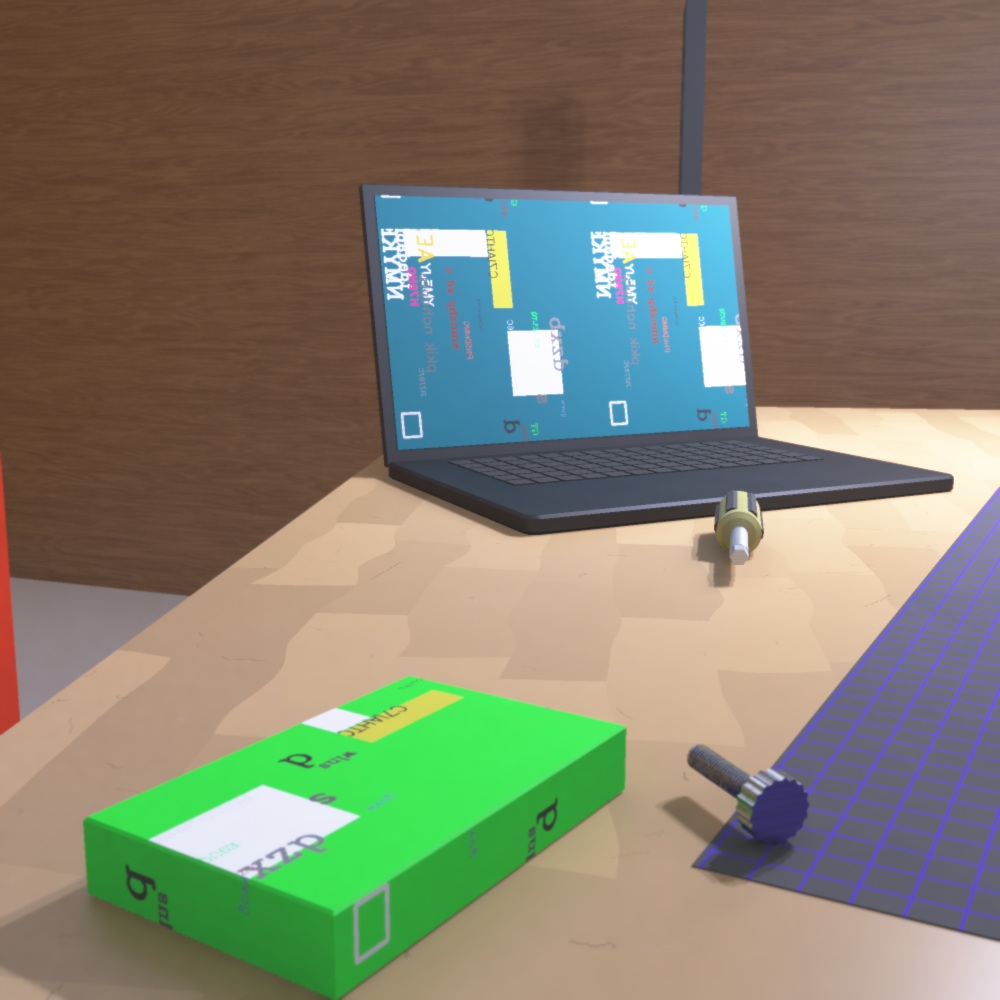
<question>How far away does the bolt located at column 758, row 796 sit from the point where this was shot? A rough figure will do.</question>
<answer>326 mm</answer>
<question>Measured from the camera, is the laptop located at column 580, row 361 farther than the box located at column 354, row 827? (yes/no)</question>
<answer>Yes</answer>
<question>Please tell me the depth of the screwdriver located at column 738, row 525 as seen from the camera. A rough figure will do.</question>
<answer>660 mm</answer>
<question>Is it more than 2000 mm from the camera to the spot at pixel column 439, row 391? (yes/no)</question>
<answer>No</answer>
<question>Would the spot at pixel column 331, row 721 be farther from the viewpoint than the spot at pixel column 396, row 522? (yes/no)</question>
<answer>No</answer>
<question>Need depth of the spot at pixel column 521, row 285 from the camera. A rough figure will do.</question>
<answer>968 mm</answer>
